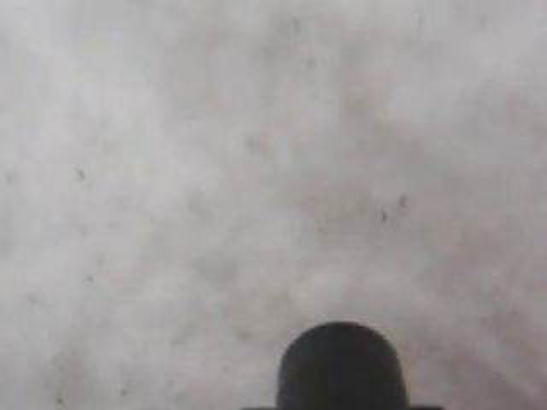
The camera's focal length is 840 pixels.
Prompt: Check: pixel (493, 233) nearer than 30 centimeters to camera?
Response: Yep.

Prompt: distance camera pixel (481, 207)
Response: 13.8 centimeters.

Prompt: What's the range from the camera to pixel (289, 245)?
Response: 13.8 centimeters.

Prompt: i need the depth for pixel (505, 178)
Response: 13.7 centimeters.

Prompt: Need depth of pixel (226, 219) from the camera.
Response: 13.7 centimeters.

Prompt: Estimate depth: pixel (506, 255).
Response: 13.9 centimeters.

